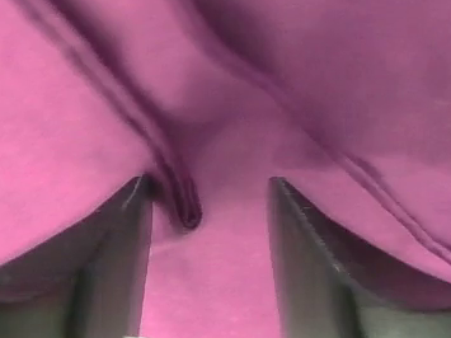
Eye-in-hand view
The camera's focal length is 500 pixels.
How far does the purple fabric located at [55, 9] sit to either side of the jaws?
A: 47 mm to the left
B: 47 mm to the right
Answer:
A
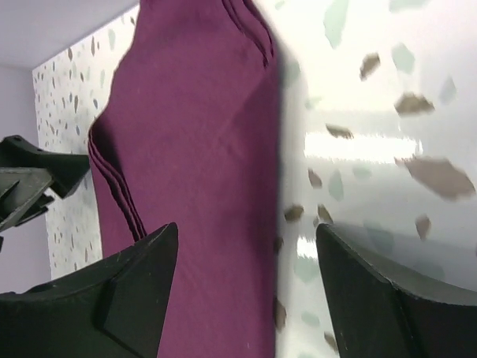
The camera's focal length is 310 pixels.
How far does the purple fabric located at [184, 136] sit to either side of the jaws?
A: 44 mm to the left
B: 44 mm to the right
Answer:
A
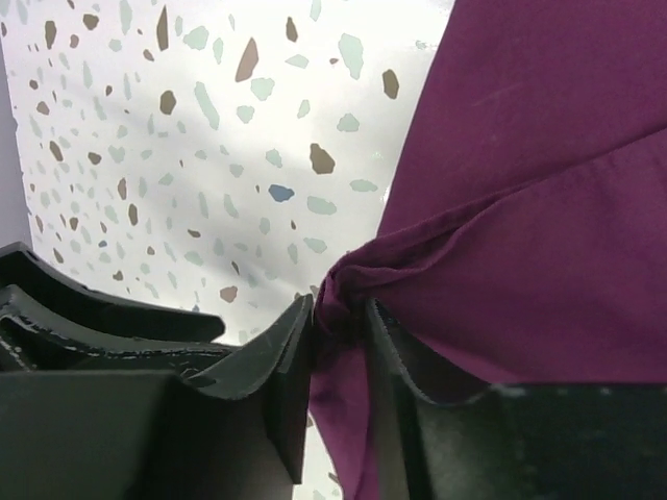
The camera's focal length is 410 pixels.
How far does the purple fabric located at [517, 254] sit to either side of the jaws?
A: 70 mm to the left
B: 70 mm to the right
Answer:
B
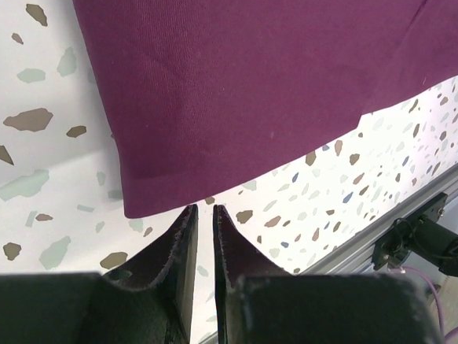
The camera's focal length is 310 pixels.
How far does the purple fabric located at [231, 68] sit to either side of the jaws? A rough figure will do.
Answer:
13 mm to the right
